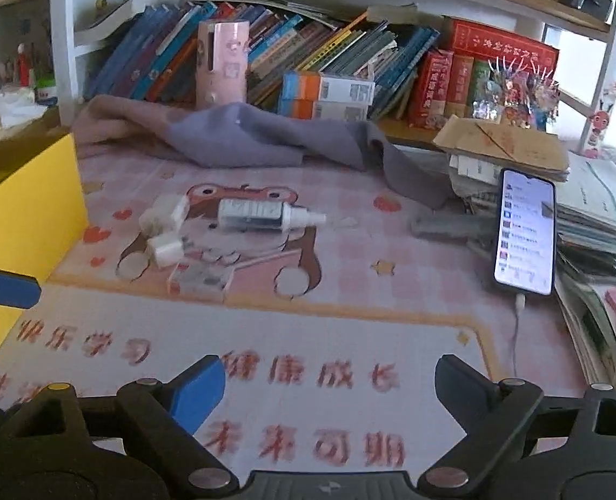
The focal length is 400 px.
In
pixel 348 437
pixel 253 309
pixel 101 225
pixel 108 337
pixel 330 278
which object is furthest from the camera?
pixel 101 225

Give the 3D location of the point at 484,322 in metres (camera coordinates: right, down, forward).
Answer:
(0.166, 0.067, 0.351)

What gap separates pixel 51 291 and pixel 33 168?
0.390ft

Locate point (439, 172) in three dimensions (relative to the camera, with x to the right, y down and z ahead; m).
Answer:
(0.197, -0.119, 0.581)

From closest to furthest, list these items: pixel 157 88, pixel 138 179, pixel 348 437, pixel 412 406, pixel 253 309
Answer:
1. pixel 348 437
2. pixel 412 406
3. pixel 253 309
4. pixel 138 179
5. pixel 157 88

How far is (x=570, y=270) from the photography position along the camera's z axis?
37.5 centimetres

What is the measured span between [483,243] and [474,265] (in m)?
0.036

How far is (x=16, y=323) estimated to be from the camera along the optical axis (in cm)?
29.6

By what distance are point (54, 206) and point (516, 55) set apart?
2.403 ft

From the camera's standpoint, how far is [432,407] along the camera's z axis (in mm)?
273

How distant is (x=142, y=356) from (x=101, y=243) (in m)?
0.171

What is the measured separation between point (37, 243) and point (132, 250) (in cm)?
10.5

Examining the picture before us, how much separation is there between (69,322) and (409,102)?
621mm

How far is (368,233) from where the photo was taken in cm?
45.7

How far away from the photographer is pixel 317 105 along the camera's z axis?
0.617 m

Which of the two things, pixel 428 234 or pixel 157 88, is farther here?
pixel 157 88

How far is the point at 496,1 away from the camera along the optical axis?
546mm

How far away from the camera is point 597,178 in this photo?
466 millimetres

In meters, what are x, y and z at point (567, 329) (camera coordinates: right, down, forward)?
(0.264, 0.079, 0.345)

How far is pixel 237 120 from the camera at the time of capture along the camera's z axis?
1.820 feet

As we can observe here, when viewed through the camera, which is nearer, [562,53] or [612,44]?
[612,44]

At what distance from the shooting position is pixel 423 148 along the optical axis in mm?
634
